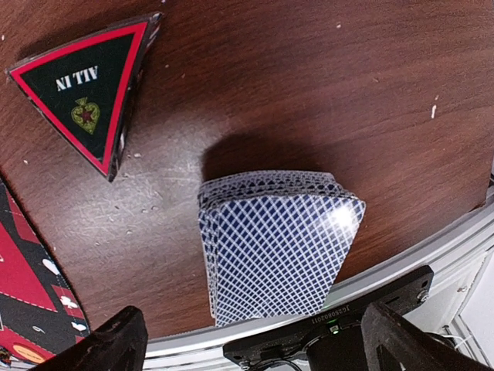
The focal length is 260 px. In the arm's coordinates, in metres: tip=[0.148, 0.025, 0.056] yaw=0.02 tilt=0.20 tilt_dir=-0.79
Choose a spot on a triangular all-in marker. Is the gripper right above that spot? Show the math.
Triangular all-in marker: pixel (85, 84)
Going straight down, the gripper lands at: (246, 277)
Offset right in the image ~ -0.053 m
Offset up in the image ~ 0.086 m
Image right, in the arm's axes = (cos(yaw), sin(yaw)) = (cos(0.02), sin(0.02)) = (1.000, 0.020)
Image up, in the arm's axes = (-sin(yaw), cos(yaw)) = (-0.020, 1.000)
Move = offset right * image right + offset up * image up = -0.053 * (1.000, 0.020) + 0.086 * (-0.020, 1.000) = (-0.055, 0.085) m
Target = tip + move = (0.148, 0.025) + (-0.055, 0.085) = (0.093, 0.110) m
Distance to move = sqrt((-0.055)**2 + 0.085**2) = 0.101 m
Lined up (within 0.02 m)? 0.101 >= 0.02, so no
